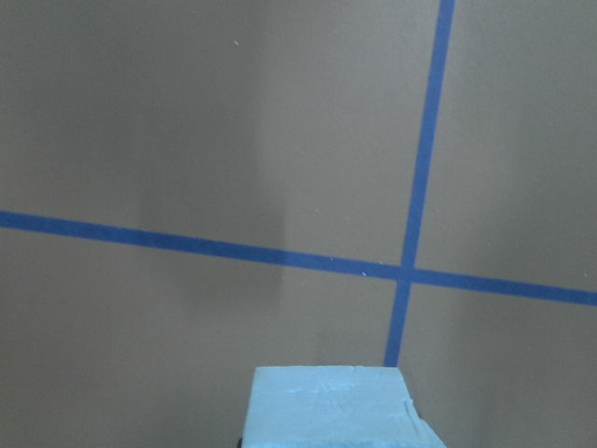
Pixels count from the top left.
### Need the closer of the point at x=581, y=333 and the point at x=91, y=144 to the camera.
point at x=91, y=144

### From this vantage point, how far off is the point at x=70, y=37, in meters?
0.257

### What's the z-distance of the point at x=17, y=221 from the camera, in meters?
0.261

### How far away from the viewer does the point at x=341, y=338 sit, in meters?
0.289

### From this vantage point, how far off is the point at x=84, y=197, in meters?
0.265

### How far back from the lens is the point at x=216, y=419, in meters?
0.283

